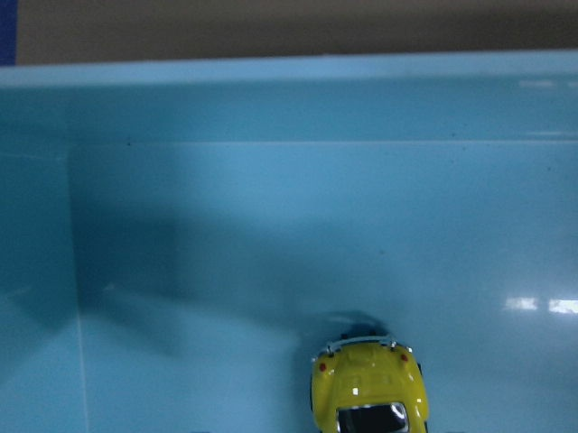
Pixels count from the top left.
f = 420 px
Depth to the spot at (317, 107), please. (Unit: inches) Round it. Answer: 4 in, roughly.
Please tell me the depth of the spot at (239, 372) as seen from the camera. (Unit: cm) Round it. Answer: That's 20 cm.
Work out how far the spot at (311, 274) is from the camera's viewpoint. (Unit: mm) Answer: 190 mm, roughly.
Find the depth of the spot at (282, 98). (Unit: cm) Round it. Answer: It's about 10 cm away.
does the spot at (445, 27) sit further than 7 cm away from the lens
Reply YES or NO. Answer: YES
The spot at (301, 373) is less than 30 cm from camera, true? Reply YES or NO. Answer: YES
